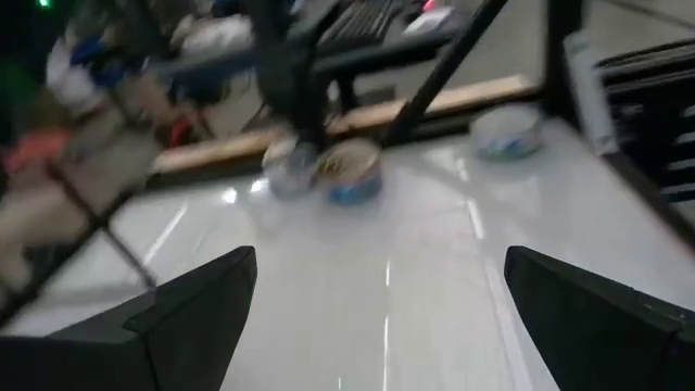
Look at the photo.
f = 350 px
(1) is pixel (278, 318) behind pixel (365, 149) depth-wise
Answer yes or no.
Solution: no
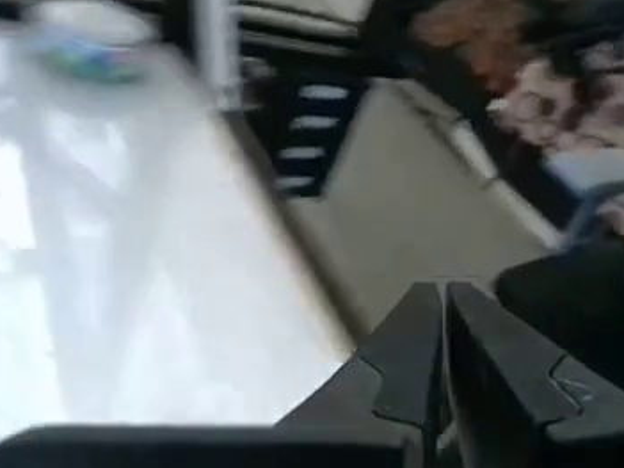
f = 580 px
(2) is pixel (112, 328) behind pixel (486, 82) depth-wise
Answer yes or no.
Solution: no
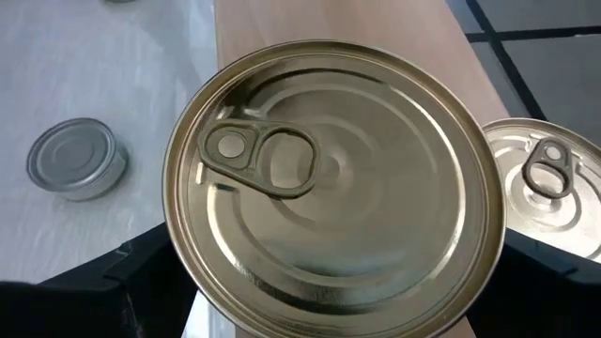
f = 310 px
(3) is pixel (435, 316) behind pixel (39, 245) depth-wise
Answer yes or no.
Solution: no
